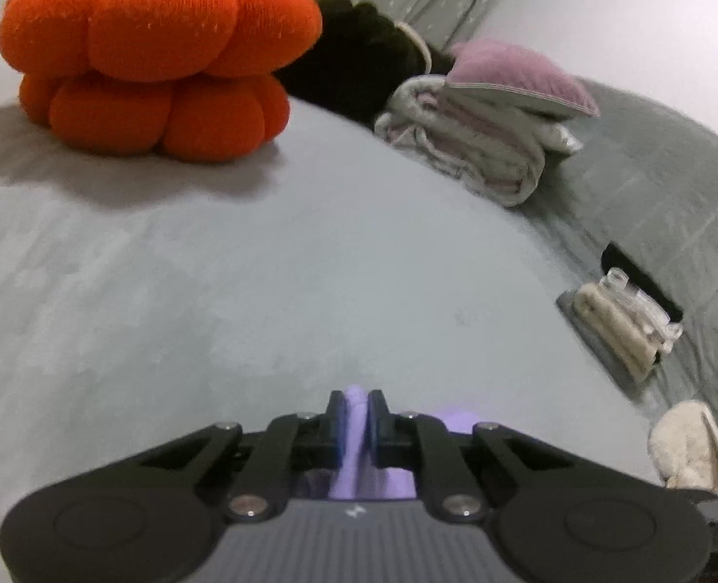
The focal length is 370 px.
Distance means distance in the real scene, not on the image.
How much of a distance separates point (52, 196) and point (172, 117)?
144mm

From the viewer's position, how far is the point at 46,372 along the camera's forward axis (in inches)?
4.85

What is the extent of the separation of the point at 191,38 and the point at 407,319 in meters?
0.299

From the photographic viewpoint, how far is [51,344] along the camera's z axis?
0.134m

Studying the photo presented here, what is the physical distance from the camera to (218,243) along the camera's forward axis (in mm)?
265

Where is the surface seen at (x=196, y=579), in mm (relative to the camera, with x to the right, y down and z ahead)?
(-24, 42, 37)

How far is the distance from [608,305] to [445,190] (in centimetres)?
44.7

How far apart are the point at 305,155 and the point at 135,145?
0.280 metres

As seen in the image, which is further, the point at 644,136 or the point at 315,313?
the point at 644,136

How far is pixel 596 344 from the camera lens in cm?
52.3

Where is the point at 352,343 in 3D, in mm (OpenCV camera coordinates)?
(-4, 37, 258)

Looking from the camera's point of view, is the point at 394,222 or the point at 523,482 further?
the point at 394,222

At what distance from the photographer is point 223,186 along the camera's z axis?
0.335m

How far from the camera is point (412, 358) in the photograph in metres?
0.278

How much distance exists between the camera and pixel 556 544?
1.62 inches

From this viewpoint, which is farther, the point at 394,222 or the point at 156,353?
the point at 394,222

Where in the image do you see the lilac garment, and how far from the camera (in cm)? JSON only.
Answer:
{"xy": [356, 437], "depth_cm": 14.2}

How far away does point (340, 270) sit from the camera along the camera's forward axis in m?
0.324

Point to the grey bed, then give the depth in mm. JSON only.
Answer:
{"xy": [310, 281], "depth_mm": 289}
